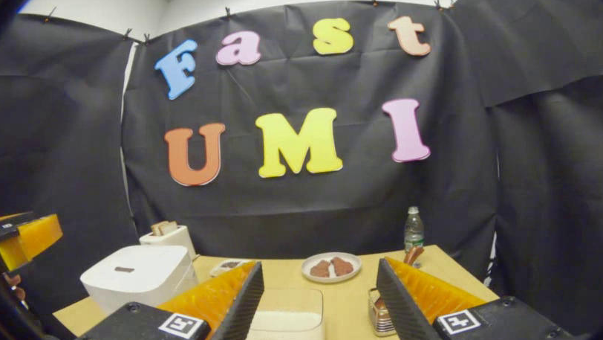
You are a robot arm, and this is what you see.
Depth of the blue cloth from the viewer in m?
Blue cloth not visible.
between the toaster and the spot at pixel column 284, row 23 which is further from camera
spot at pixel column 284, row 23
